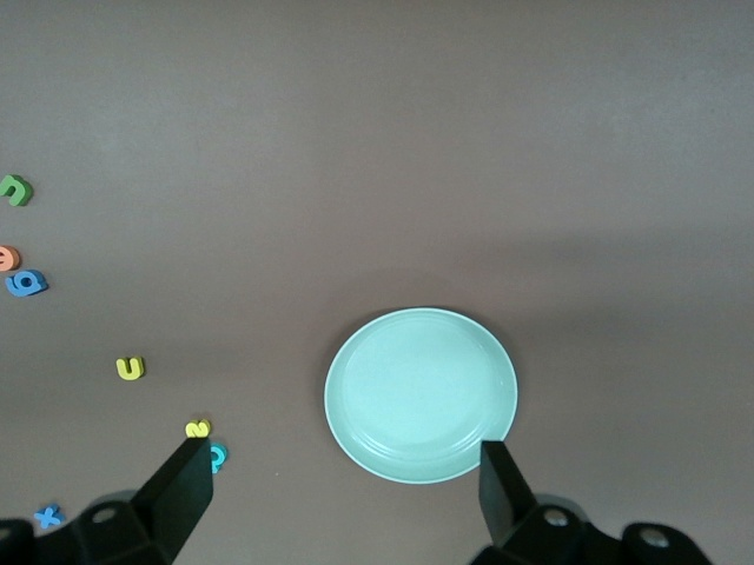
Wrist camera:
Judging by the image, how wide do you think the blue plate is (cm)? 19.7 centimeters
